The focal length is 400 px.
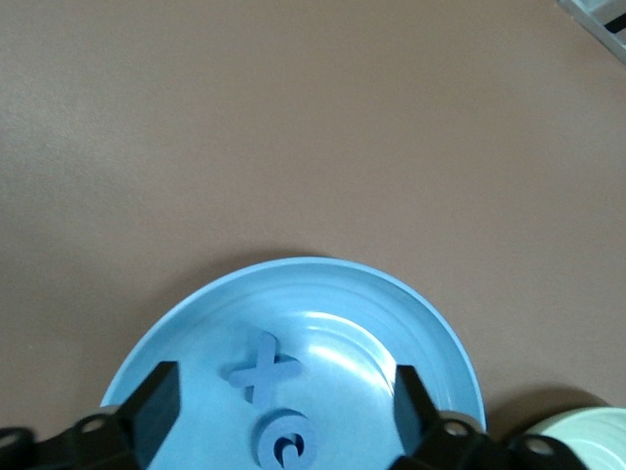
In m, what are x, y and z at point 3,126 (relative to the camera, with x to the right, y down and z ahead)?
(-0.147, -0.051, 0.185)

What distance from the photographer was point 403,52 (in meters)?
0.241

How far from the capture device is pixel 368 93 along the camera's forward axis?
0.767 ft

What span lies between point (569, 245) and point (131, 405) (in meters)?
0.276

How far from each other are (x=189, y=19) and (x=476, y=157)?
0.613 feet

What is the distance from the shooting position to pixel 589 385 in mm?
264

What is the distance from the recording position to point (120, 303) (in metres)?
0.194

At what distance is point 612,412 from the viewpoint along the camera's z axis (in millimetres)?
237

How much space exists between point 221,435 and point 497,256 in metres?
0.193

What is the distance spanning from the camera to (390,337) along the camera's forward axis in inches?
8.56

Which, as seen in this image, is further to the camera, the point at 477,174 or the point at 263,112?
the point at 477,174

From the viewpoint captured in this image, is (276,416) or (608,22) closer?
(276,416)

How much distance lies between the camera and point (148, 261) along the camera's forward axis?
0.198 m

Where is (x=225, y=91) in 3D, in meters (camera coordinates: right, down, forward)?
(-0.047, -0.078, 0.213)

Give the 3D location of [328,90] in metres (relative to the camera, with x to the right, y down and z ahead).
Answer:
(0.009, -0.084, 0.228)

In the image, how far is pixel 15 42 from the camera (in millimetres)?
188

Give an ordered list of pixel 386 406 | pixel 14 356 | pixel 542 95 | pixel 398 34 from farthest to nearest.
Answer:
pixel 542 95
pixel 398 34
pixel 386 406
pixel 14 356

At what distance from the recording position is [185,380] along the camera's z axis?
19.1 centimetres

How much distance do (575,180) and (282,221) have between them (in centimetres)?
20.7

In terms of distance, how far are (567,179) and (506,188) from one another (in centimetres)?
5.1

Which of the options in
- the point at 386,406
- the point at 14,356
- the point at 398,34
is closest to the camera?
the point at 14,356

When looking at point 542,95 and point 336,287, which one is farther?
point 542,95

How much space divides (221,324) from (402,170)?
136 millimetres
